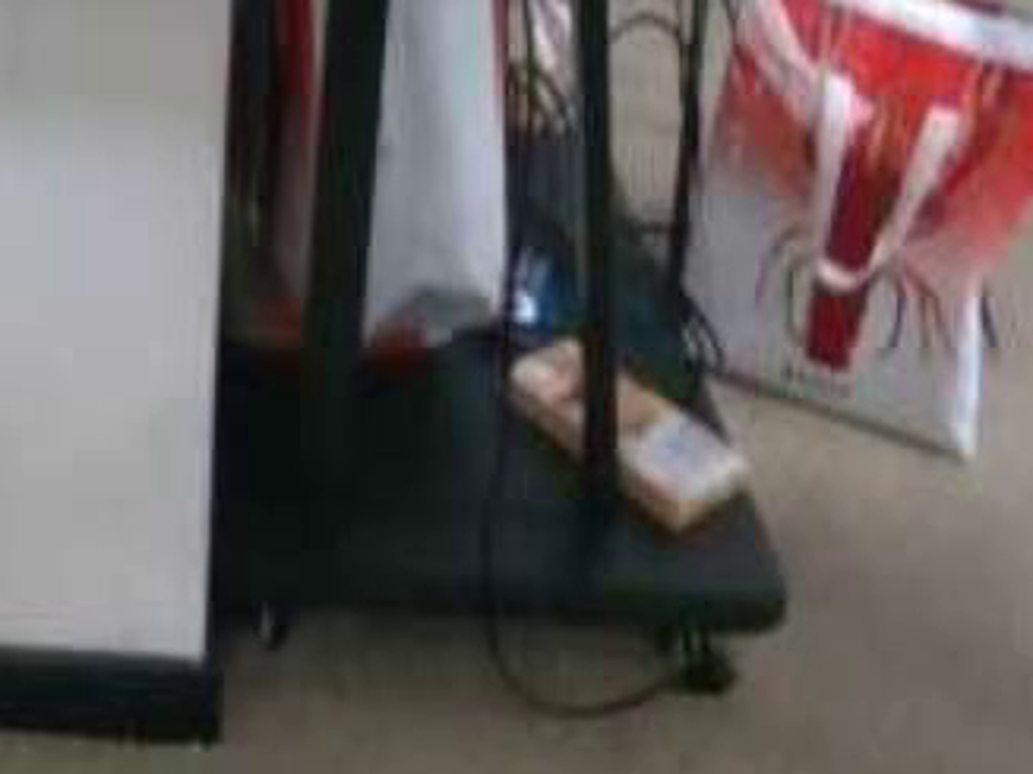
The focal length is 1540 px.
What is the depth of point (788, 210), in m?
1.359
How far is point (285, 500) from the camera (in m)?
1.093
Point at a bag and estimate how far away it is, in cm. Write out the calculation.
Pixel: (895, 112)
Edge pixels: (704, 145), (1013, 236)
Span in pixels = √((1013 − 704)² + (236 − 145)²) = 322 px
Physical span ≈ 26.4 cm
Depth = focal length × physical span ÷ span in pixels = 1540 × 26.4 ÷ 322 = 126.3 cm
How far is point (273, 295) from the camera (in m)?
1.234
